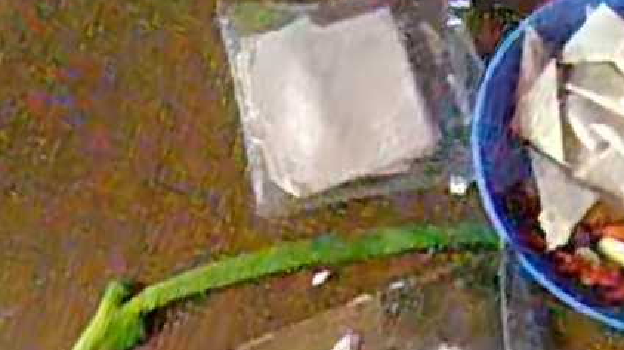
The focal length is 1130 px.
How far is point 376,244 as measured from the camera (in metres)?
0.661

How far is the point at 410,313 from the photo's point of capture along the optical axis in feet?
2.080

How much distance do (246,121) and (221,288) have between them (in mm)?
103

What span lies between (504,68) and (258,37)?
152mm

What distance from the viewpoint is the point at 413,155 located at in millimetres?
685

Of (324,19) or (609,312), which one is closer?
(609,312)

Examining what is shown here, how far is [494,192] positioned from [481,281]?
0.053 metres

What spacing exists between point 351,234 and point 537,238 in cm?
10.8

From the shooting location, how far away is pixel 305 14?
2.316 feet

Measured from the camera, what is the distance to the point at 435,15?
707mm

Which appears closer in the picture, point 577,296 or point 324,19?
point 577,296

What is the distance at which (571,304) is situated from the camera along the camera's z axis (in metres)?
0.633

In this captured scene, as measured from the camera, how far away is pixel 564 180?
0.661 metres

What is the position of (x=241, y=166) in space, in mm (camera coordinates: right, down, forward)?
(-42, -5, 674)

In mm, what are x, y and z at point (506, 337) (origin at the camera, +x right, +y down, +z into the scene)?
(107, 90, 619)

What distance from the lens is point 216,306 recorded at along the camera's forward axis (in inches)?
25.48

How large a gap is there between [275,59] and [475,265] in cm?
17.7

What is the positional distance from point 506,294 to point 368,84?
15.9 centimetres

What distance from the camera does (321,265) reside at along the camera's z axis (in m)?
0.658

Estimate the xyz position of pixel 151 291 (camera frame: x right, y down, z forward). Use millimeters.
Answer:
(-93, 68, 653)
